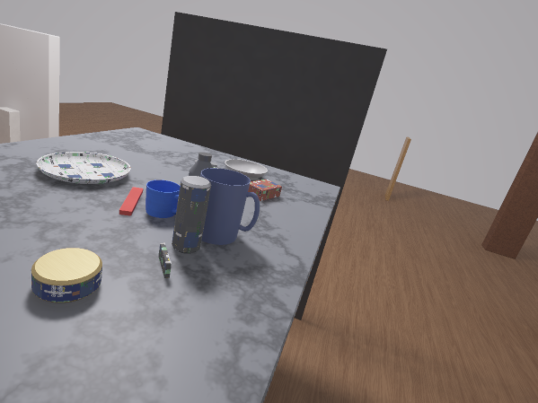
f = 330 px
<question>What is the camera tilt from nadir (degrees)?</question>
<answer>69 degrees</answer>
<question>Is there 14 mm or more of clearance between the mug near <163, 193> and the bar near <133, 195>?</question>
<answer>yes</answer>
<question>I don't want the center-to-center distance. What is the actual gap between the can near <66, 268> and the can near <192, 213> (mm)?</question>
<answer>136 mm</answer>
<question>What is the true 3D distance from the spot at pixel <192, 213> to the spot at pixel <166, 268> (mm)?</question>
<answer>103 mm</answer>
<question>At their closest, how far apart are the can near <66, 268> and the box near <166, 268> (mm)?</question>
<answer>90 mm</answer>
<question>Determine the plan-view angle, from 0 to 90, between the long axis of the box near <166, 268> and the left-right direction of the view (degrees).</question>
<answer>64 degrees</answer>
